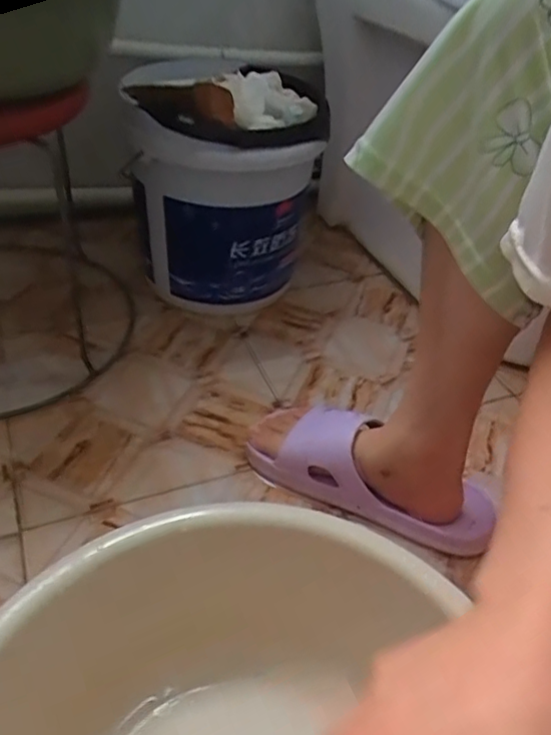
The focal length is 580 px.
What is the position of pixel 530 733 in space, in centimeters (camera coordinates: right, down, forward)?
(9.7, 14.0, 22.0)

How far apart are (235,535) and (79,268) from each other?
0.533 meters

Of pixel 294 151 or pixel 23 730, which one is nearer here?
pixel 23 730

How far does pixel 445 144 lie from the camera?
38.4cm

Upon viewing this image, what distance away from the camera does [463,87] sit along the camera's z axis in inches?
14.19

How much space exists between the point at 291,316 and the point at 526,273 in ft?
1.640

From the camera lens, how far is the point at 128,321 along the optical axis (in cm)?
79.9

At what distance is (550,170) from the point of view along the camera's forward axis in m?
0.303

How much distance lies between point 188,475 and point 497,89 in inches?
17.42

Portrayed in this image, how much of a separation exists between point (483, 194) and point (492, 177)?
1.3cm

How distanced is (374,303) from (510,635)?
654 mm

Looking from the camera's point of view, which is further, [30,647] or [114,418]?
[114,418]

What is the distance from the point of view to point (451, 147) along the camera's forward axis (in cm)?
38.3

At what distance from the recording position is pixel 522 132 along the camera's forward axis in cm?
34.7

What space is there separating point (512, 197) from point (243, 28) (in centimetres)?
66.4

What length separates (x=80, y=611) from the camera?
0.380 m

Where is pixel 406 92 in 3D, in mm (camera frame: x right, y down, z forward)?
(86, -180, 377)

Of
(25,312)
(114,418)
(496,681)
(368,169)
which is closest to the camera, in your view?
(496,681)

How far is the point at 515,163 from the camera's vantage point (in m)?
0.361

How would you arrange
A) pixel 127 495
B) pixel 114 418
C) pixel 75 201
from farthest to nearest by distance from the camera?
1. pixel 75 201
2. pixel 114 418
3. pixel 127 495

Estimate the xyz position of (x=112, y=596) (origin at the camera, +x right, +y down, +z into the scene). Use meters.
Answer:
(-0.111, 0.156, 0.393)

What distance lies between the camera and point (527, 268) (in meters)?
0.332

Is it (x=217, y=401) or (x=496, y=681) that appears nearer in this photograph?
(x=496, y=681)
